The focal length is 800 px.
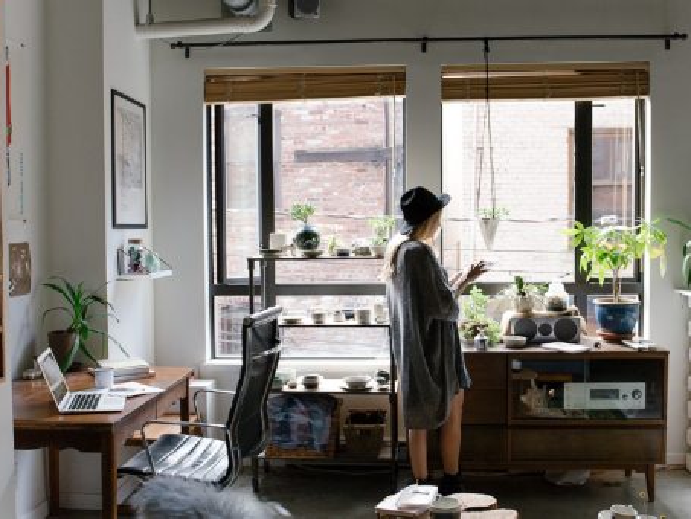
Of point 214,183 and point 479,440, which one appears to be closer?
point 479,440

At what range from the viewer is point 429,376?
12.3 feet

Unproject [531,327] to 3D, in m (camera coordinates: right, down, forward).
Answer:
(0.97, 0.35, 4.16)

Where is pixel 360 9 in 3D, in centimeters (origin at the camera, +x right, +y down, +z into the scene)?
(9, -140, 449)

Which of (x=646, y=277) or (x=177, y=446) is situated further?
(x=646, y=277)

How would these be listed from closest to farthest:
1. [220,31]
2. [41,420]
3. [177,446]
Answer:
[41,420], [177,446], [220,31]

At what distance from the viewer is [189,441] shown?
3.52 metres

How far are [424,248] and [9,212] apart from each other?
73.4 inches

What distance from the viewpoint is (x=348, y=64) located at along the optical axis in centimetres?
451

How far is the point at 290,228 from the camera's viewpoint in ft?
15.5

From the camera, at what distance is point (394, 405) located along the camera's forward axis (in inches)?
161

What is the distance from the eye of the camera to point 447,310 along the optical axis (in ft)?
12.1

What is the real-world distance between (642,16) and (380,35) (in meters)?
1.46

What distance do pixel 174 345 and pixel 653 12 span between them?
3294 mm

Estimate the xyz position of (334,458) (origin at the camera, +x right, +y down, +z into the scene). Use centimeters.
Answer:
(-6, 105, 420)

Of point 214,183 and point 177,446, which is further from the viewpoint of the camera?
point 214,183

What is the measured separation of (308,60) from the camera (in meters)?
4.52

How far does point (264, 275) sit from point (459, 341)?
120 cm

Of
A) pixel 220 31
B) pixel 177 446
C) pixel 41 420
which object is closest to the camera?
pixel 41 420

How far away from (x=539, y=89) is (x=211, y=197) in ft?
6.55

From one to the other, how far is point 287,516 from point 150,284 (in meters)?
1.59

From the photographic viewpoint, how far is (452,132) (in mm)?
4624

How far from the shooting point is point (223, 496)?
4.36 feet
